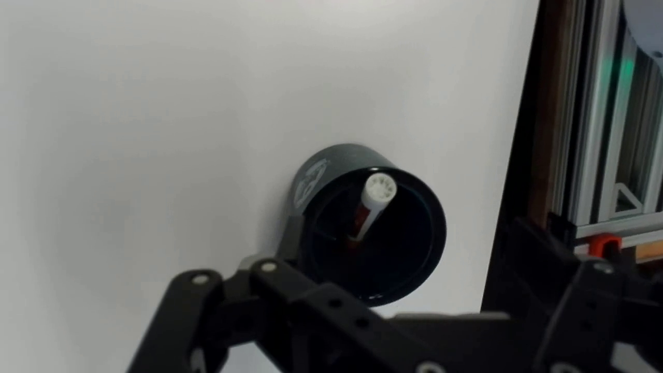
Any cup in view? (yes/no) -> yes
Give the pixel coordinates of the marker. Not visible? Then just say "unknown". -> column 370, row 205
